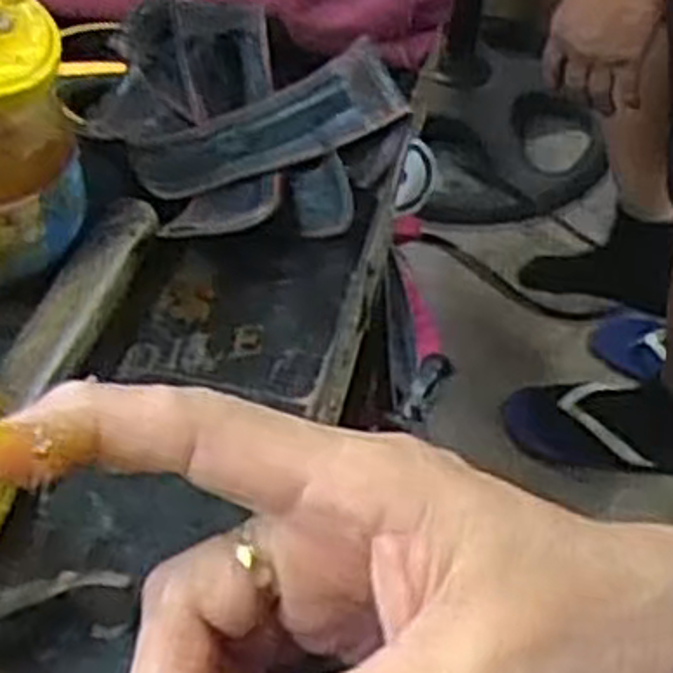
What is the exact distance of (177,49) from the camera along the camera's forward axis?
488 millimetres

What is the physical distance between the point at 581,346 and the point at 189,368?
1060 mm

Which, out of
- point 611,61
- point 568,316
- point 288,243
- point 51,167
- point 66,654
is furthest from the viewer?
point 568,316

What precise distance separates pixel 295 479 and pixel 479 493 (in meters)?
0.039

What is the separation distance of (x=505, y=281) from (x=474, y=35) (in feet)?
1.871

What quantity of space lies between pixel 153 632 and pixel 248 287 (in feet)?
0.651

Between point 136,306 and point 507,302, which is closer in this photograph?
point 136,306

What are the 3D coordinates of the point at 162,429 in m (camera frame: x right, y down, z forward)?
(-0.034, 0.018, 0.237)

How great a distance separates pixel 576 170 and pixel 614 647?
147.1 cm

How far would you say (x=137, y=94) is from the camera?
0.477 meters

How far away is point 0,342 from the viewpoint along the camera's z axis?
0.412 metres

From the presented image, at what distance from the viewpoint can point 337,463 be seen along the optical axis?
242 mm

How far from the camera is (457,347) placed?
1.399m

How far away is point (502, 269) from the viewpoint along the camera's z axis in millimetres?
1520

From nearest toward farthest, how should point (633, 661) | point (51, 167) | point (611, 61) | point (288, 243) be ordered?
point (633, 661), point (51, 167), point (288, 243), point (611, 61)

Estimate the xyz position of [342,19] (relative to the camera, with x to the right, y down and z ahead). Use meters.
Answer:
(0.002, -0.137, 0.505)

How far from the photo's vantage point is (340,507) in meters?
0.240

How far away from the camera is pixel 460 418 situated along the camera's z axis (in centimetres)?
133.2

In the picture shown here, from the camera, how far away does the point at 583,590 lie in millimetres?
238

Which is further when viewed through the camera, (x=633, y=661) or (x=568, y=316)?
(x=568, y=316)

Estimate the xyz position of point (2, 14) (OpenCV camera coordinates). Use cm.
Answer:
(-10.6, -10.2, 37.8)

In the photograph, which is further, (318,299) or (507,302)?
(507,302)

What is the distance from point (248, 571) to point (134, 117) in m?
0.265
